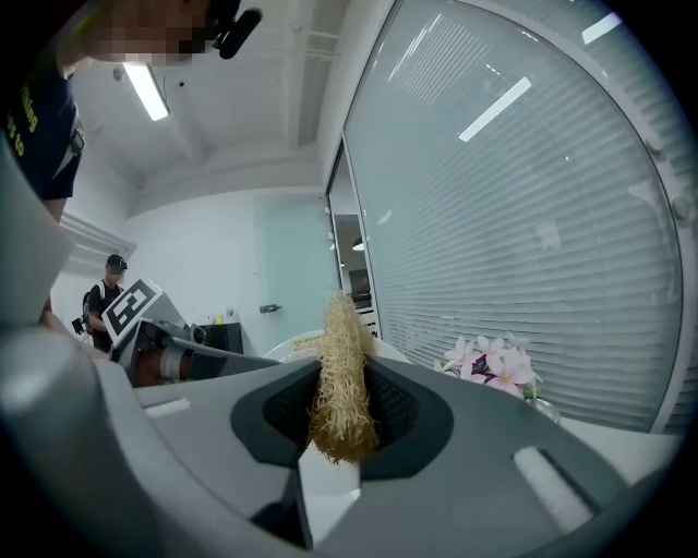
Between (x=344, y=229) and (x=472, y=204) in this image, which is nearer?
(x=472, y=204)

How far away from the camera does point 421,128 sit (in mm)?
445

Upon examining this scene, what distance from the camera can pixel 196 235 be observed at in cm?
153.3

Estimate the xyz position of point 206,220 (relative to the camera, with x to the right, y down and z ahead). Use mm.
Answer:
(-1718, -662, 1585)

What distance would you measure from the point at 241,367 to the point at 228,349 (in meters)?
1.636

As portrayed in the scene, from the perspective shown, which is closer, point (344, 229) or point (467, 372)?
point (467, 372)

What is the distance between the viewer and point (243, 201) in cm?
173.3

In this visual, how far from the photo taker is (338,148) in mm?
1301

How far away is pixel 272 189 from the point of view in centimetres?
185.8

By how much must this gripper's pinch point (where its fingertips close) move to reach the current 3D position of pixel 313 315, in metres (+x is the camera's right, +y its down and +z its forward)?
(-0.378, 0.398, 1.677)

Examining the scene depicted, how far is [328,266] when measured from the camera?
191.2 centimetres

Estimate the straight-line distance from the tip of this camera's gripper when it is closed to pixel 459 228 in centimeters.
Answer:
48.7

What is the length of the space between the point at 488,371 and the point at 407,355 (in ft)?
2.014

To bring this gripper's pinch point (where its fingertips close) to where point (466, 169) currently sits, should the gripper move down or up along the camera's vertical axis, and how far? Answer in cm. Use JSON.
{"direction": "up", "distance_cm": 34.3}

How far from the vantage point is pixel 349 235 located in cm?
211.1

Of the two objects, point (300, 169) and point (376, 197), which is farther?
point (300, 169)

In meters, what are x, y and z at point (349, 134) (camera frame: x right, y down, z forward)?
(0.011, -1.073, 1.033)

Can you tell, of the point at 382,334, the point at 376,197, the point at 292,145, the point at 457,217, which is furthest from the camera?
the point at 292,145

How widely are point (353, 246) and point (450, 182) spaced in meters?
1.716

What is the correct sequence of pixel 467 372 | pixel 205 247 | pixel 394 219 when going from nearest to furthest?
pixel 467 372
pixel 394 219
pixel 205 247

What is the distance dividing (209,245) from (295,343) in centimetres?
215.1

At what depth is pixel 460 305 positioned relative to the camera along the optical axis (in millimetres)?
437

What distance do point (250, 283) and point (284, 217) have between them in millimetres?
865

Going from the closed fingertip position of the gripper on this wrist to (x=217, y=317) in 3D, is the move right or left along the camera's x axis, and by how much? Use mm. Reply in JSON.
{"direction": "left", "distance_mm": 1397}

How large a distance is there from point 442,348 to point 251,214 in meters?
2.169

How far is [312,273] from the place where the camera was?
1845mm

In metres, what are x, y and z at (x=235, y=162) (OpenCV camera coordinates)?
(-1.673, -1.662, 1.872)
